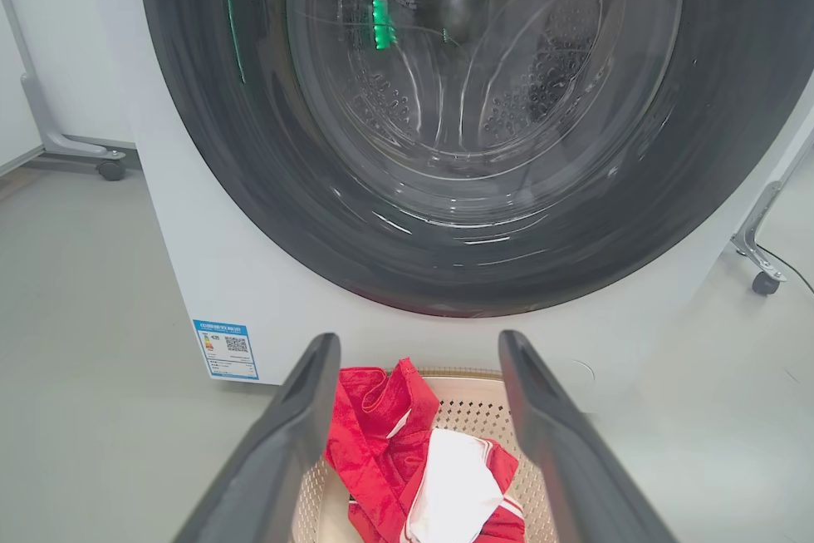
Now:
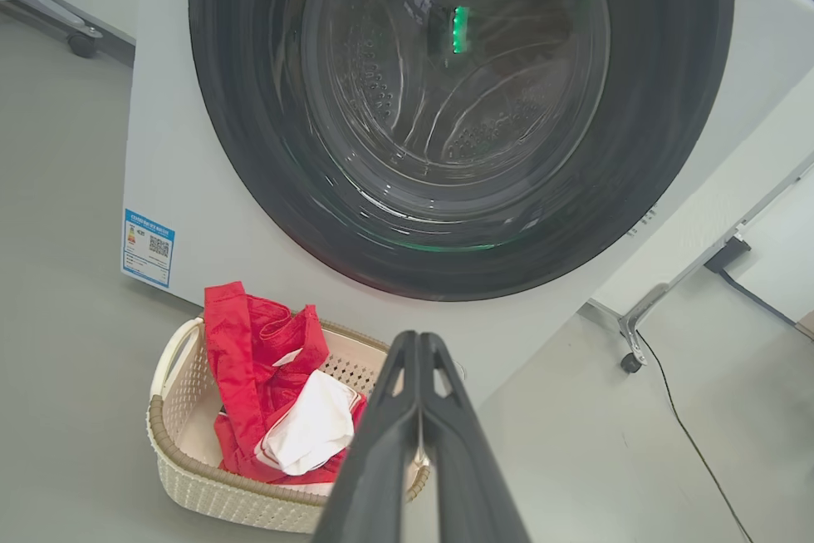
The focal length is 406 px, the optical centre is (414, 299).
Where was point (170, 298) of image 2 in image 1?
[263, 387]
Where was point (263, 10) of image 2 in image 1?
[246, 63]
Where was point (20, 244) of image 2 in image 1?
[110, 384]
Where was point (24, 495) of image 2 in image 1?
out of view
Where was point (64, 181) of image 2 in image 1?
[130, 305]
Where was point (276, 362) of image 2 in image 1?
[389, 432]
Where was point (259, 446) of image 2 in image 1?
[404, 536]
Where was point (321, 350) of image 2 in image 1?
[431, 401]
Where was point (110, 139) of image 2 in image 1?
[157, 247]
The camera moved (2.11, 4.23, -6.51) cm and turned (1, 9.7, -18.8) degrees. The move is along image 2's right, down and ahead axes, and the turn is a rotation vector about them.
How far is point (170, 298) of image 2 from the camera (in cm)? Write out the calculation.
In image 1: (263, 387)
Lens distortion: small
Corrected for the turn = (263, 387) rotated by (-1, -9.7, 18.8) degrees = (155, 332)
Parallax in y = 332 - 298 = 34 px
Pixels from centre = 332 - 299 = 33 px
Depth = (focal length × move down - pixels from centre × move ahead) / parallax = (406 × 4.23 - 33 × (-6.51)) / 34 = (1717.38 - (-214.83)) / 34 = 1932.21 / 34 = 56.8 cm
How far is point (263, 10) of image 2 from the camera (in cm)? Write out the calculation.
In image 1: (246, 63)
Lens distortion: too large to triangulate
Depth by eye ≈ 35.9 cm
